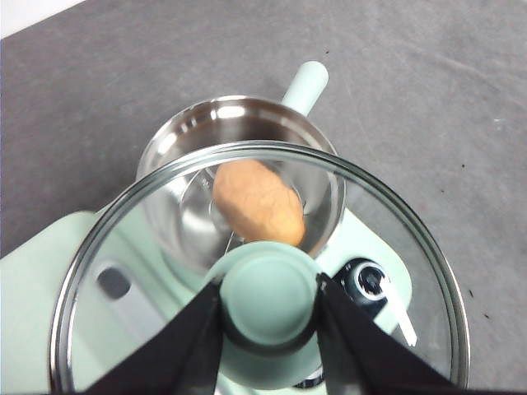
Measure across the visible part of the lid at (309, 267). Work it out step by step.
Physical size ≈ 15.0 cm
Endpoints: (70, 267), (449, 267)
Size in pixels = 449 - 70 = 379 px
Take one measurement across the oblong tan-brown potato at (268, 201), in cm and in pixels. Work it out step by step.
Physical size ≈ 6.8 cm
Endpoints: (213, 196), (301, 205)
Size in pixels = √((301 - 213)² + (205 - 196)²) = 88 px
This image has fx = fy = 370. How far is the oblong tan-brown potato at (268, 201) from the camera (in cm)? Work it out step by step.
Distance from the camera = focal length × physical size / size in pixels = 370 × 6.8 / 88 = 28.6 cm
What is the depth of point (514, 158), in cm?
49.8
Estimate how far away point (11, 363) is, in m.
0.259
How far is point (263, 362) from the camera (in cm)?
10.5
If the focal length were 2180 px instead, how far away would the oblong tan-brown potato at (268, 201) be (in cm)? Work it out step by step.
Distance from the camera = focal length × physical size / size in pixels = 2180 × 6.8 / 88 = 168.5 cm
